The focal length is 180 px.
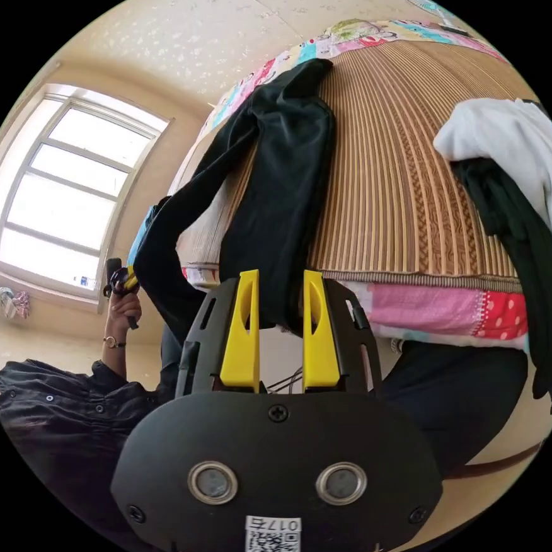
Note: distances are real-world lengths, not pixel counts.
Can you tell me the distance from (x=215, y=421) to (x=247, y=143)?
0.44 meters

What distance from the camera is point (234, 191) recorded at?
32.1cm

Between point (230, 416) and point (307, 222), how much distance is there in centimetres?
18.6

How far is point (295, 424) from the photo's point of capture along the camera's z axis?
0.04m

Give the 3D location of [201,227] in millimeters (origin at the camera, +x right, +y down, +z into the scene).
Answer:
(-173, -112, 381)

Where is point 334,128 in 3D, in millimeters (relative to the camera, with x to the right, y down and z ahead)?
(84, -212, 196)

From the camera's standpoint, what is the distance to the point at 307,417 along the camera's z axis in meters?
0.04

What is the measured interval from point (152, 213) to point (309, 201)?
70.4 cm

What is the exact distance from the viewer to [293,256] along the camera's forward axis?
0.19 metres

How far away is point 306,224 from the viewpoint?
0.19 metres

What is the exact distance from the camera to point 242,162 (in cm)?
32.8

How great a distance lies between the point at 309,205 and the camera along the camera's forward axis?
0.619 ft

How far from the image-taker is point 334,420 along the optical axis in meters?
0.04

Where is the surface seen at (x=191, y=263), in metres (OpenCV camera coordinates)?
(-0.196, -0.030, 0.381)

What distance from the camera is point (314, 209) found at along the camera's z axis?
0.19 metres
